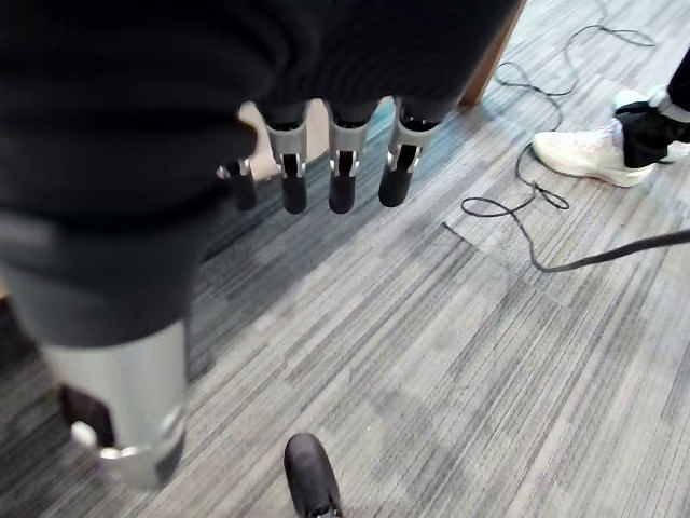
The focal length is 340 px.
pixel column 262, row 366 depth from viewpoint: 23.2 inches
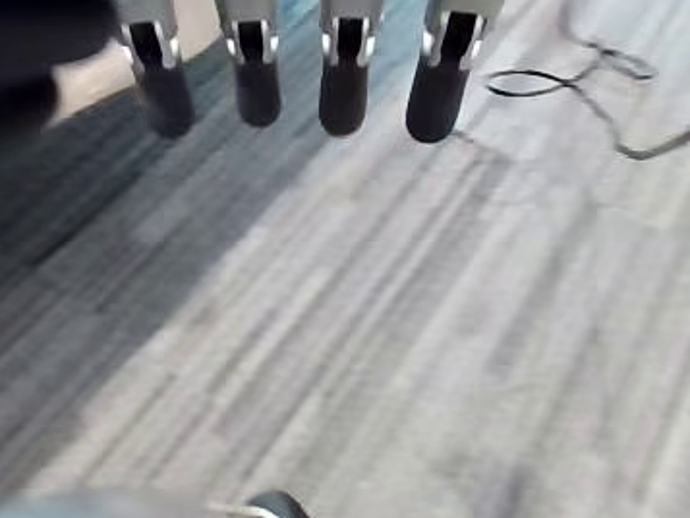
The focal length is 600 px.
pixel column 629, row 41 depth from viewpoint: 32.6 inches
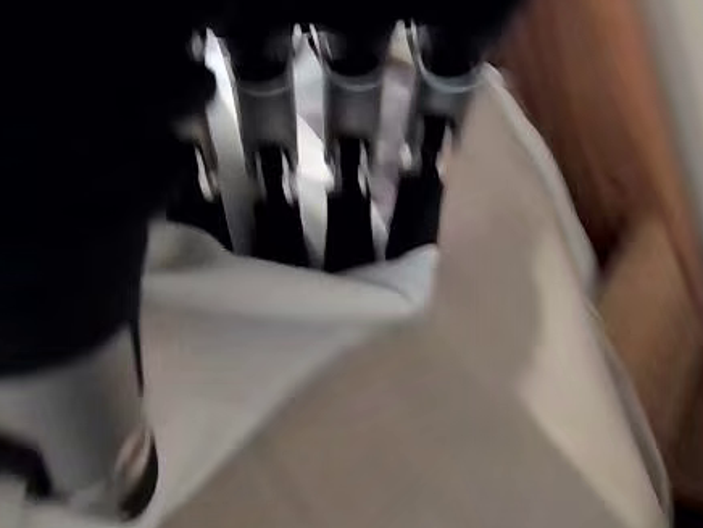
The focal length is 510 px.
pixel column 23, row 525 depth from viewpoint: 3.8 inches
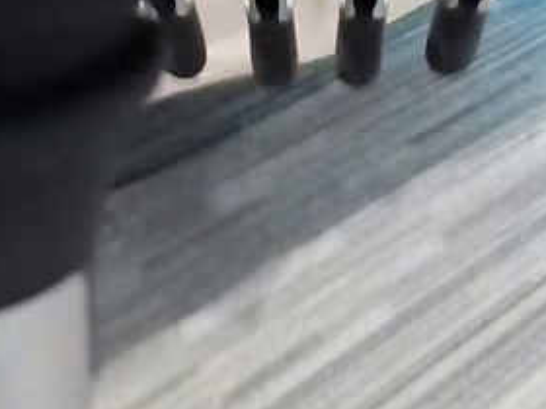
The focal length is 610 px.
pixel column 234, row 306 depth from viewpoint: 23.5 inches
